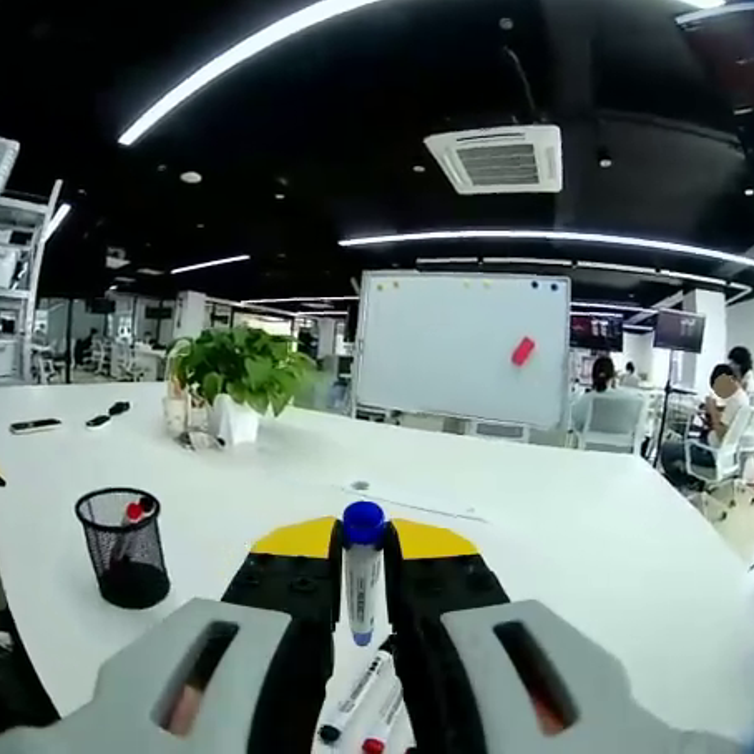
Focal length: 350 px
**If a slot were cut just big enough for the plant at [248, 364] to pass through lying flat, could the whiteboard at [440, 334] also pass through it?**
No.

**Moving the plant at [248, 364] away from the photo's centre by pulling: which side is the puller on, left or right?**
Left.

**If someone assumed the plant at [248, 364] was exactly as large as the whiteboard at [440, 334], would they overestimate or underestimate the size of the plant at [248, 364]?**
Overestimate.

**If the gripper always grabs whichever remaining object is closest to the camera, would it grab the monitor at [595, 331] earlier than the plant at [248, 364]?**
No.

